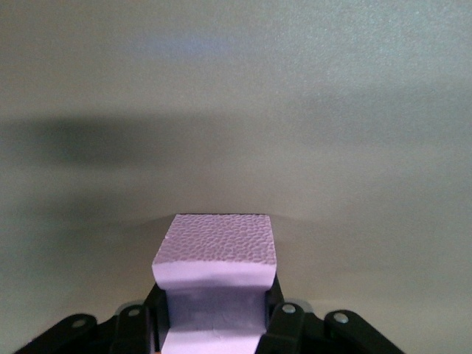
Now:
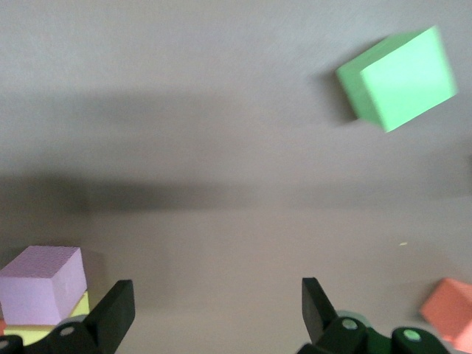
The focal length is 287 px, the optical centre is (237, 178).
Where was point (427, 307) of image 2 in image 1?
out of view
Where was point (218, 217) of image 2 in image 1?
out of view
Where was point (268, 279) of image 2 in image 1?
out of view
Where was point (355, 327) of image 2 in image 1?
on the gripper
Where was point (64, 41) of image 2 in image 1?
out of view
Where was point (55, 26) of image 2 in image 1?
out of view
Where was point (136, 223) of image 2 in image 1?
[382, 155]
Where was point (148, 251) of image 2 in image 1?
[391, 215]
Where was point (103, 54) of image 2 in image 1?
out of view
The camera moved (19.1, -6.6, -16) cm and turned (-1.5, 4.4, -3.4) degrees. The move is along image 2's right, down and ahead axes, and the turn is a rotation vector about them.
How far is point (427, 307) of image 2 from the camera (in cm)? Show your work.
Same point in image 1: out of view, so can't triangulate
Estimated depth ≈ 38.7 cm
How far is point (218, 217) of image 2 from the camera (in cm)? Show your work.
Same point in image 1: out of view, so can't triangulate
Estimated depth ≈ 33.4 cm
